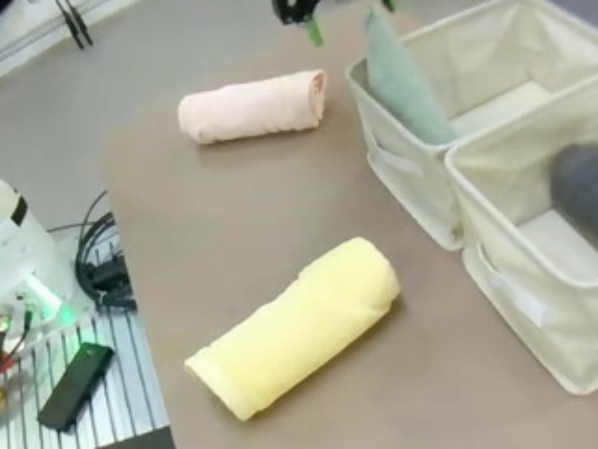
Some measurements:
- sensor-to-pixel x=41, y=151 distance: 3.15 m
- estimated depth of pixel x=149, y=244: 0.92 m
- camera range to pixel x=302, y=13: 0.68 m
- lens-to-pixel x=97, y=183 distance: 2.75 m
